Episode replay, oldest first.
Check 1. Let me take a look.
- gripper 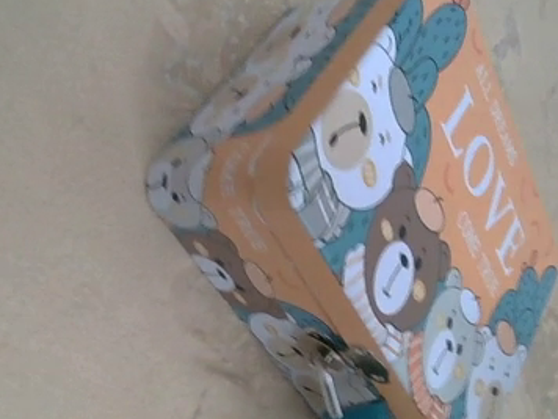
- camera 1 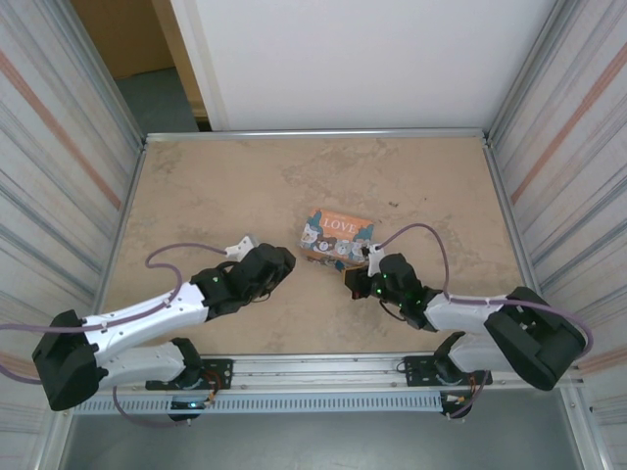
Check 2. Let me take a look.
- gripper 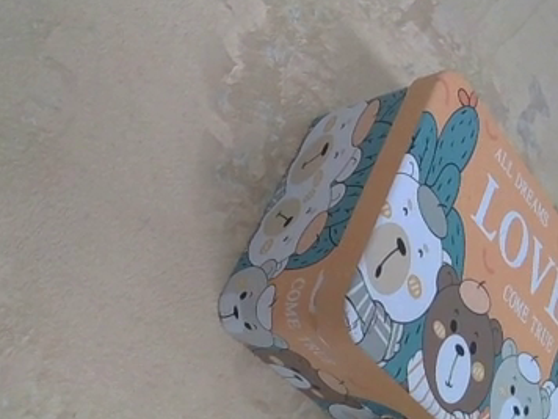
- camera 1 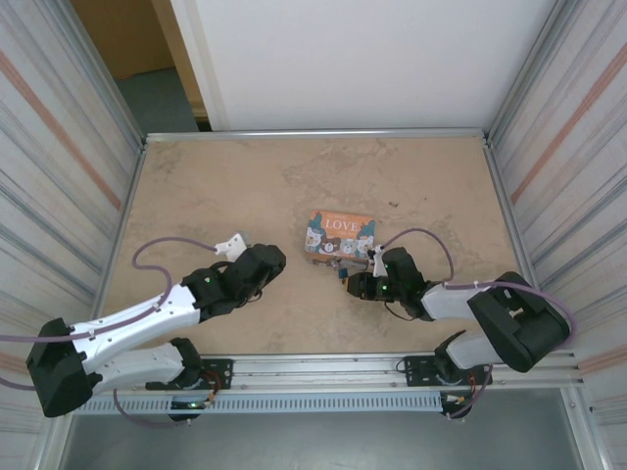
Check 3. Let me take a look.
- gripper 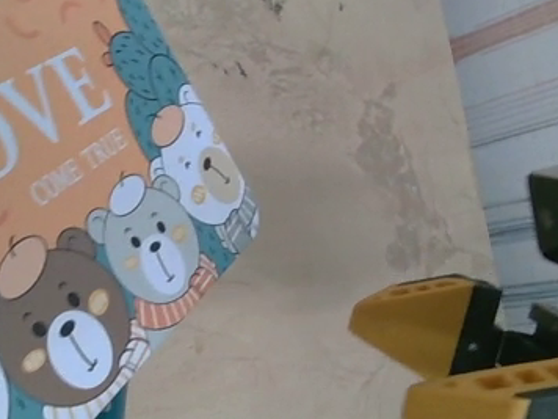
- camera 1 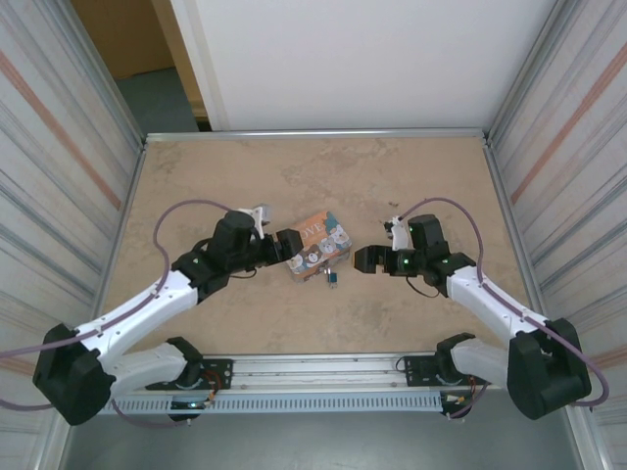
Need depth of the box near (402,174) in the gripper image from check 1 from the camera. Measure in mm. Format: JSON {"value_mm": 212}
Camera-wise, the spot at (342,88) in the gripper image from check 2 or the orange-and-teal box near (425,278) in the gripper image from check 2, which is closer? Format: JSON {"value": "orange-and-teal box near (425,278) in the gripper image from check 2"}
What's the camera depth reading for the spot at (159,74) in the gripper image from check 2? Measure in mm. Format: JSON {"value_mm": 251}
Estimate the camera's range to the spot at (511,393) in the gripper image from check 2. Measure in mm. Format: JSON {"value_mm": 262}
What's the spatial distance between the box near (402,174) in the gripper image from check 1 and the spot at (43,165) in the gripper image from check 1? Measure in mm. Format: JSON {"value_mm": 119}
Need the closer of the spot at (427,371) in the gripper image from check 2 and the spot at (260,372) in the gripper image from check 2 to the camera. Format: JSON {"value": "spot at (427,371) in the gripper image from check 2"}
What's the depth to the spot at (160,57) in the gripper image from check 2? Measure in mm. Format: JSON {"value_mm": 253}
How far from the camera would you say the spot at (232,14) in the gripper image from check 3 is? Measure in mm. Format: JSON {"value_mm": 409}
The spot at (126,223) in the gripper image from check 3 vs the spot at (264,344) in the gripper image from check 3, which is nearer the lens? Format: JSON {"value": "spot at (126,223) in the gripper image from check 3"}
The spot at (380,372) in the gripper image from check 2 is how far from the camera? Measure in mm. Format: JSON {"value_mm": 214}
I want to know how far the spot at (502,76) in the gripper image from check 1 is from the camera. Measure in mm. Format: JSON {"value_mm": 440}
